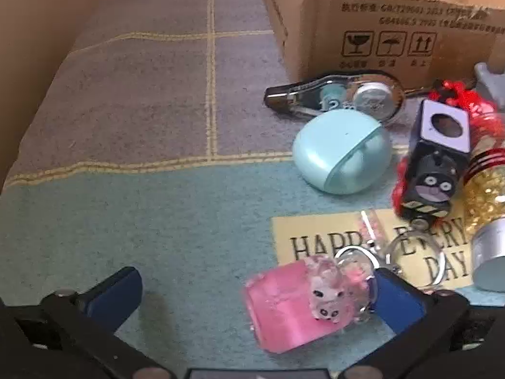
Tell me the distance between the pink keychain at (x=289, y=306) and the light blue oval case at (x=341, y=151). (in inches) 3.5 inches
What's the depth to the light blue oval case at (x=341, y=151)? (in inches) 7.1 inches
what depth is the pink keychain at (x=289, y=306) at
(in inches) 4.8 inches
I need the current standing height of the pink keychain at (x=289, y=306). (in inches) 1.4 inches
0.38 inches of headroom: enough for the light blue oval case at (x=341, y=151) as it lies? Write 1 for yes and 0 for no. 0
